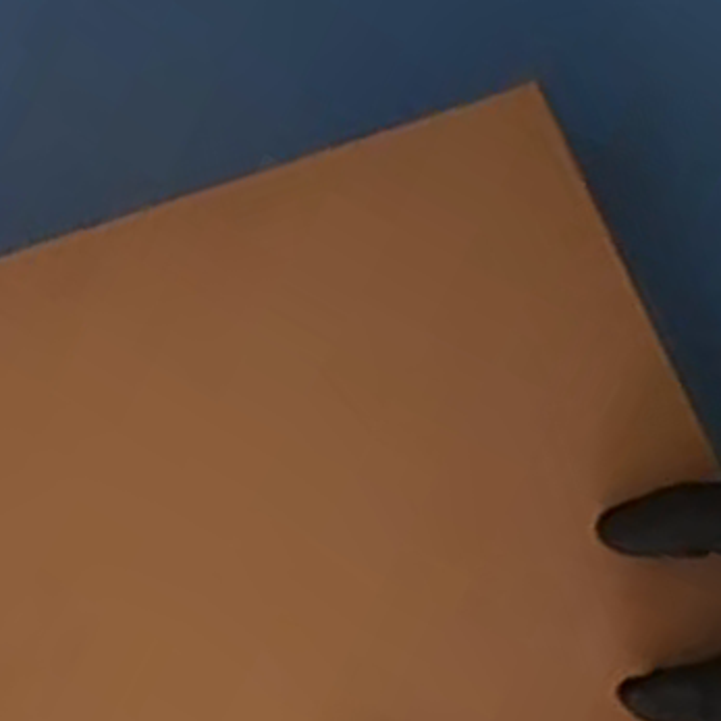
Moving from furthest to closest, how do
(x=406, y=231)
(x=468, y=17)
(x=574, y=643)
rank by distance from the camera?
(x=468, y=17) > (x=406, y=231) > (x=574, y=643)

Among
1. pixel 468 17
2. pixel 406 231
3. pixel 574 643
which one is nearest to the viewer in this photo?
pixel 574 643

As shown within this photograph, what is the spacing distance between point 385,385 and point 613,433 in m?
0.06

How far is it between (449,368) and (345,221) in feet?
0.17

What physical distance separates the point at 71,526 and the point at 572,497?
13.4cm

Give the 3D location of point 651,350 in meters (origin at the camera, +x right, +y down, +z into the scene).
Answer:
(0.080, -0.003, 0.419)

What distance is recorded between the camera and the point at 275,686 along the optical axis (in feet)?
1.28

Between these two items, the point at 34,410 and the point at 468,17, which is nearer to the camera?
the point at 34,410

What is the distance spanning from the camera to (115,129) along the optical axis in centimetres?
74.5

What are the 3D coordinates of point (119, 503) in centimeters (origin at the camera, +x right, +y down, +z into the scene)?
(-6.5, 3.9, 40.2)

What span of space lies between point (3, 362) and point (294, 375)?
0.08m

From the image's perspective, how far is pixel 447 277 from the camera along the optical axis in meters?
0.43

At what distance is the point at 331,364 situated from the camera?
1.382ft

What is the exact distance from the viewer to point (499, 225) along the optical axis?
1.411ft

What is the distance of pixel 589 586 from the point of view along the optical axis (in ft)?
1.29

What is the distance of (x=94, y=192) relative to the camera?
759 millimetres

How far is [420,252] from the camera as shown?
430mm

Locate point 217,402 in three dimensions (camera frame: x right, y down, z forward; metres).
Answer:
(-0.040, 0.012, 0.418)

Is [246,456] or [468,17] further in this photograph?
[468,17]

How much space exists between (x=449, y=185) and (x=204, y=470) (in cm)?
10.8

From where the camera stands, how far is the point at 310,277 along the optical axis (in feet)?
1.41

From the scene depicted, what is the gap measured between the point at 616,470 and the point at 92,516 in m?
0.14
